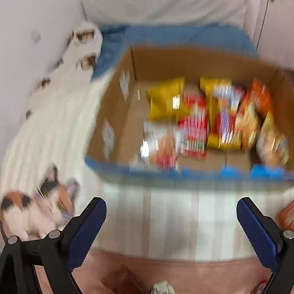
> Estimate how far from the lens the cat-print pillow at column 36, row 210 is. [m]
0.280 meters
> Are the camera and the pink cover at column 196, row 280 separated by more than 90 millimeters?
Yes
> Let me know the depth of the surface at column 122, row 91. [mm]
307 millimeters
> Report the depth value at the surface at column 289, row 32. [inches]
42.5 inches
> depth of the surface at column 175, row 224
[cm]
25.3 centimeters
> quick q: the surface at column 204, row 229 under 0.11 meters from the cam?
No
